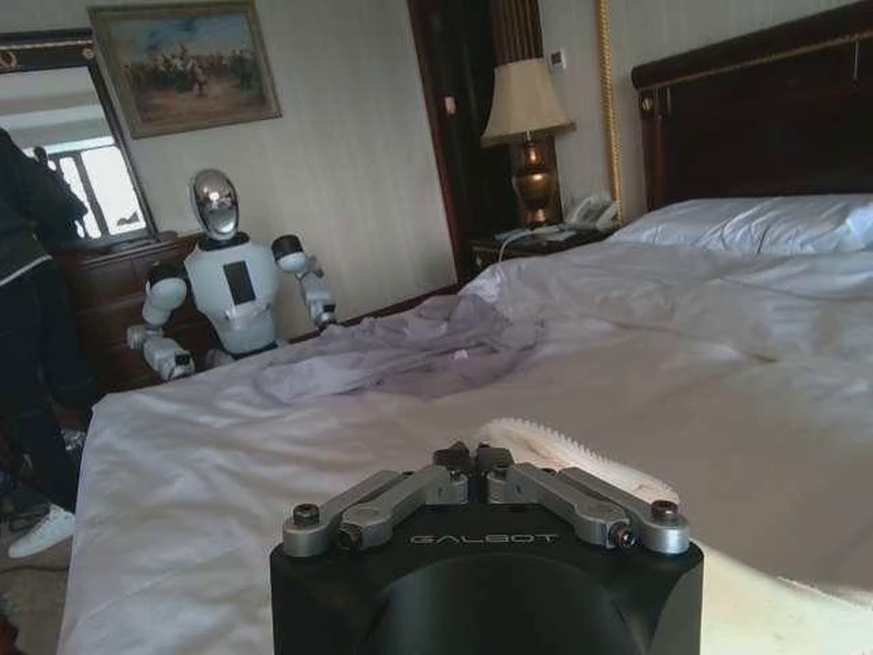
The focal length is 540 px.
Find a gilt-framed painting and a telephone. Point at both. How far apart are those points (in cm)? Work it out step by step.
Gilt-framed painting: pixel (188, 67), depth ≈ 284.5 cm
Telephone: pixel (595, 212), depth ≈ 229.3 cm
Difference across the image ≈ 220.0 cm
Depth difference = 284.5 - 229.3 = 55.2 cm
Total distance = √(difference across the image² + depth difference²) = √(220.0² + 55.2²) = 226.8 cm
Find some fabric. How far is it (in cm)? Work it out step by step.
Location: (453, 344)
Edges: (265, 394), (534, 320)
Size in the image = √((534 - 265)² + (394 - 320)²) = 279 px
Actual size ≈ 62.8 cm
Depth = focal length · actual size / size in the image = 540 · 62.8 / 279 = 121.5 cm
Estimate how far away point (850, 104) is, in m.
1.549
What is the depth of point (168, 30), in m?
2.766
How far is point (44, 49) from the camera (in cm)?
250.0
